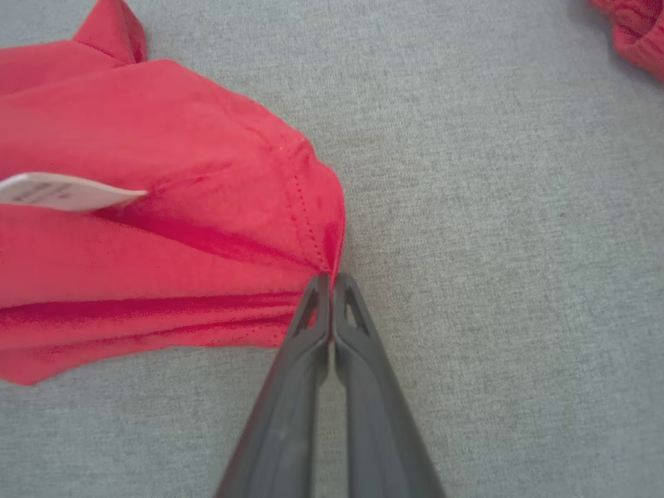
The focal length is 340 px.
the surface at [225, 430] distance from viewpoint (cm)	12.0
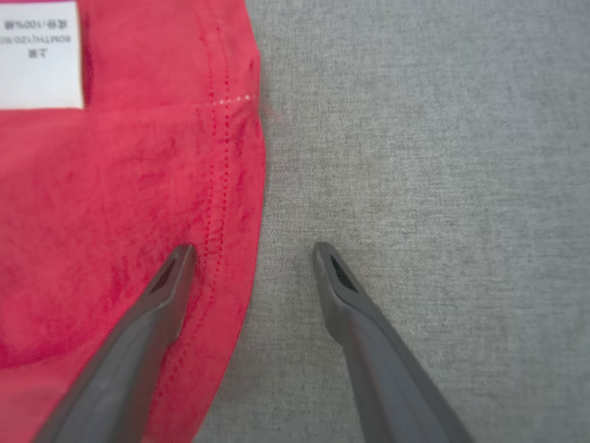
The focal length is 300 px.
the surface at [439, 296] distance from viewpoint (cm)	9.7
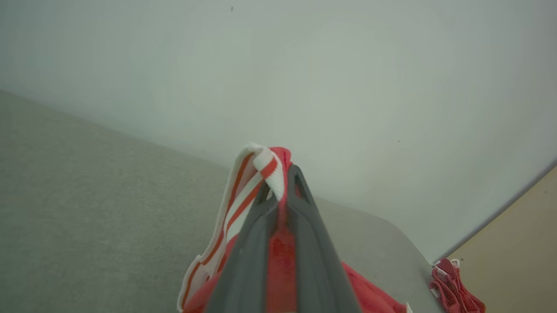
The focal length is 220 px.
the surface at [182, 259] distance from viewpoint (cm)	19.7
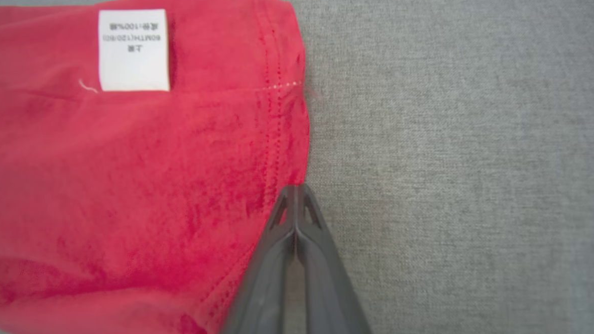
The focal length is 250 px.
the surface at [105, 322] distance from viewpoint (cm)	9.2
